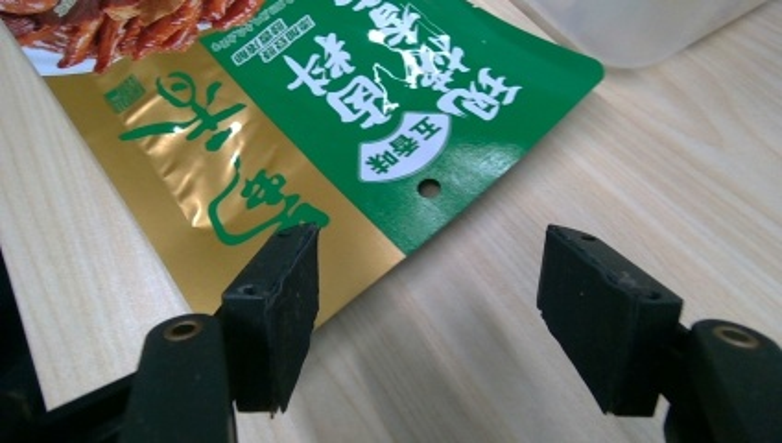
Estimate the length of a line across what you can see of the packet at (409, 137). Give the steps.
Real span ≈ 16.8 cm
Endpoints: (122, 196), (573, 105)
Span in the image = √((573 - 122)² + (196 - 105)²) = 460 px
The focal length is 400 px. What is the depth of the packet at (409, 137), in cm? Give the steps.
Depth = focal length · real span / span in the image = 400 · 16.8 / 460 = 14.6 cm
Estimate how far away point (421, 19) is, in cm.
16.4
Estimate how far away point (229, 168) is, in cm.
14.2
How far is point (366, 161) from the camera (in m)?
0.142
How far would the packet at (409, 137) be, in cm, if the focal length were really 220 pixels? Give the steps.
Depth = focal length · real span / span in the image = 220 · 16.8 / 460 = 8.0 cm
